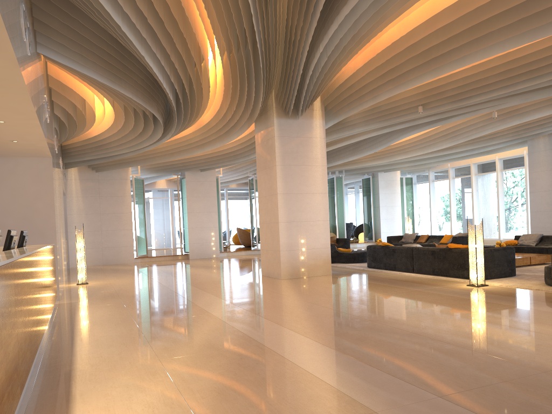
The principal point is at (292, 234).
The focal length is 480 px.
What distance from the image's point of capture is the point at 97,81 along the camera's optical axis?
7834 mm

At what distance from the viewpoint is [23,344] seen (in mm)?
3286

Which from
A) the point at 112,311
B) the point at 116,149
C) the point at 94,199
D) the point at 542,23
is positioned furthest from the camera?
the point at 94,199

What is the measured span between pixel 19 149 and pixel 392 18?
6.13 m

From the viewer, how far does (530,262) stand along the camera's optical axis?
10.7m

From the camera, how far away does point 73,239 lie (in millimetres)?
17735

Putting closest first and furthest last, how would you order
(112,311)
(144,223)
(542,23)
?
(542,23)
(112,311)
(144,223)

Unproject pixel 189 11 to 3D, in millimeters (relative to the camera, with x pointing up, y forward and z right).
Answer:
(2932, 6285, -1355)

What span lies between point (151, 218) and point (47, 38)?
67.4ft

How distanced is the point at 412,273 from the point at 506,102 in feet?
13.2

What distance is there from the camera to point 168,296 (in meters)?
8.64

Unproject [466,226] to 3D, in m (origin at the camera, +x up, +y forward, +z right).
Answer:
(0.36, 21.47, 7.79)

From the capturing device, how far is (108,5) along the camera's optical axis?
5021 millimetres

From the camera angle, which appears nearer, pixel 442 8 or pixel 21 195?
pixel 442 8

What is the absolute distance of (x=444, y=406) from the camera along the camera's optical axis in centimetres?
298

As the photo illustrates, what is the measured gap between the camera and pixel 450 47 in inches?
278

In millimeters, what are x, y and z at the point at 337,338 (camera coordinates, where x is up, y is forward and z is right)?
(-1061, 4892, 462)

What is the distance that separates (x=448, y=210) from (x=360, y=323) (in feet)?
59.7

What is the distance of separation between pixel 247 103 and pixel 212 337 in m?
6.60

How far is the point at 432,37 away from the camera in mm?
7100

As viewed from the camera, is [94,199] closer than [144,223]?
Yes

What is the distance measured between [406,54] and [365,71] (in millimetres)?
1087

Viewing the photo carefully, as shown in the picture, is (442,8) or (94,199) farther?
(94,199)
